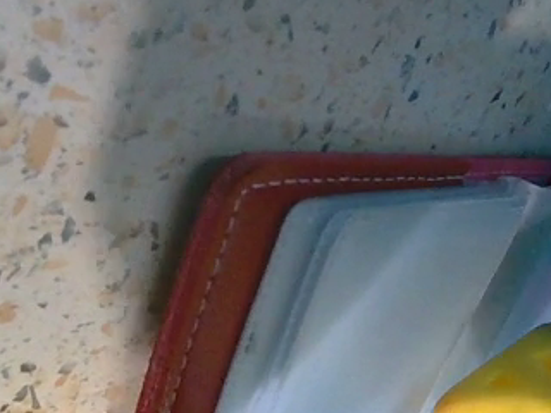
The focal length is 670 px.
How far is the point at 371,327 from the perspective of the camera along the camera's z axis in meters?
0.120

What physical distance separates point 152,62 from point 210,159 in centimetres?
1.6

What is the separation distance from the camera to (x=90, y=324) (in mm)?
80

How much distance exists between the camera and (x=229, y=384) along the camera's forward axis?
0.312 ft

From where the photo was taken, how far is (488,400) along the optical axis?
13.1cm

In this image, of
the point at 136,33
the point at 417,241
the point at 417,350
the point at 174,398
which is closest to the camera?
the point at 136,33

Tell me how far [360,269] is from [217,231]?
35 millimetres

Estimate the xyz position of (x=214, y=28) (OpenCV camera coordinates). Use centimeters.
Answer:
(-0.7, -1.9, 7.2)

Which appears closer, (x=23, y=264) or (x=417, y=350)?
(x=23, y=264)

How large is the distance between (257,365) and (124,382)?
0.064ft

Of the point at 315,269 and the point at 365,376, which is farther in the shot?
the point at 365,376

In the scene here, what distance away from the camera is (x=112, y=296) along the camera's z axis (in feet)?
0.263

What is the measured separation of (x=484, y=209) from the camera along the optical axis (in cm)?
13.4

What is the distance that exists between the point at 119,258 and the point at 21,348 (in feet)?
0.050

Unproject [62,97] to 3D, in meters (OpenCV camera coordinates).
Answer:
(-0.020, -0.011, 0.063)

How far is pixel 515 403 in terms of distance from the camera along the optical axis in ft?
0.426

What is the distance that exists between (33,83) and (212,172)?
0.028 metres

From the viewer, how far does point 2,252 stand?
66mm

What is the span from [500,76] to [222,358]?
7.0 cm

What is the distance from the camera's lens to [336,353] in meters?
0.114

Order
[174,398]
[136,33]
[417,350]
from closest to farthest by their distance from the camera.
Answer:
1. [136,33]
2. [174,398]
3. [417,350]

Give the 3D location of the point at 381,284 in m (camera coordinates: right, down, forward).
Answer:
(0.017, 0.013, 0.116)

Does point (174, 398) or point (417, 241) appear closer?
point (174, 398)
